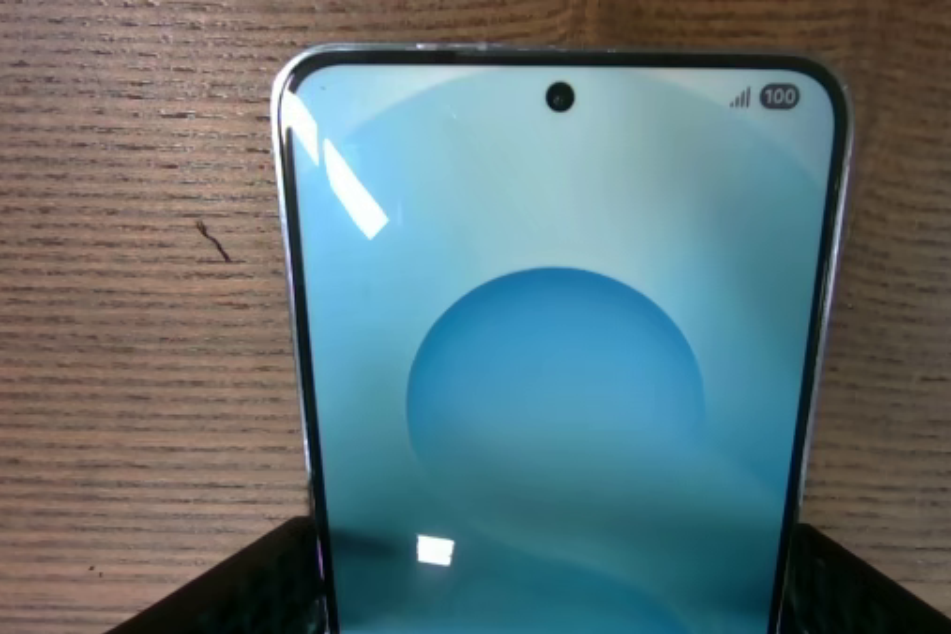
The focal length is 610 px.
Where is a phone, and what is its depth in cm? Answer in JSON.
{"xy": [561, 209], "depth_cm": 7.6}
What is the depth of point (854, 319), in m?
0.088
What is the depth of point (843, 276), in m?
0.087
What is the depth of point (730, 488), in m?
0.086
